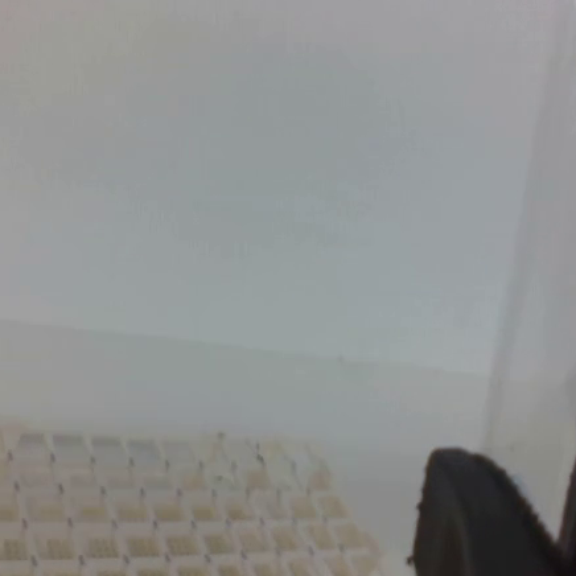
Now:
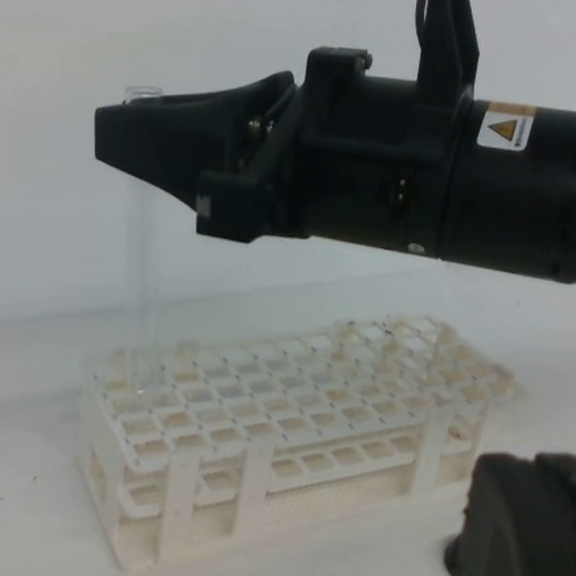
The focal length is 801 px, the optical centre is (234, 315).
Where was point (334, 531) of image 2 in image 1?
out of view
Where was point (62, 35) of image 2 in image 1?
out of view
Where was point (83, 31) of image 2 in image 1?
out of view
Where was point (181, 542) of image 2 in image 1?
out of view
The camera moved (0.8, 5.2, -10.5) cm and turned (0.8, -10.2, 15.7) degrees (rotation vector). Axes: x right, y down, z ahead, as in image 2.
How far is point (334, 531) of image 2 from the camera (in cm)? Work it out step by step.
Match in image 1: out of view, so can't triangulate
Depth ≈ 44.1 cm
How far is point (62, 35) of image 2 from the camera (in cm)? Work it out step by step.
Match in image 1: out of view, so can't triangulate
Depth ≈ 53.5 cm
